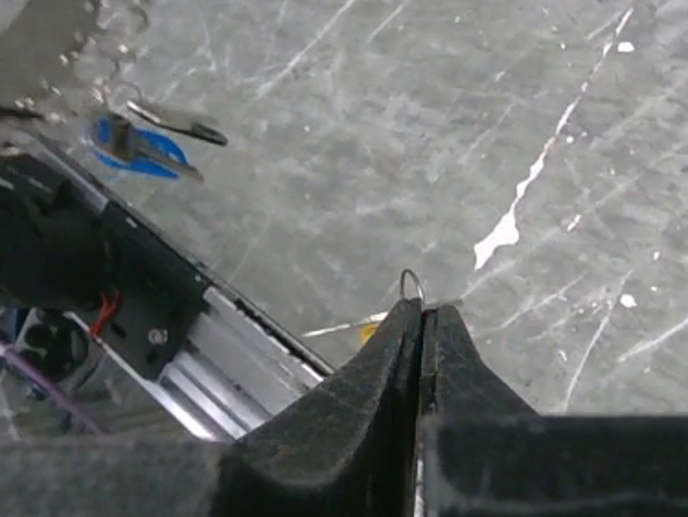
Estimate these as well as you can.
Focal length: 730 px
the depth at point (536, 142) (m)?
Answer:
about 0.41 metres
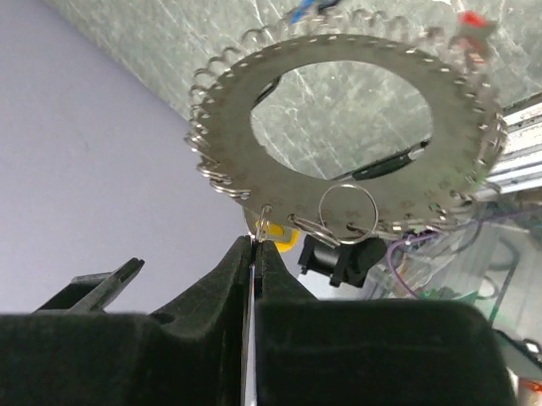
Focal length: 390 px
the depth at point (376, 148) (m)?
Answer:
about 0.48 metres
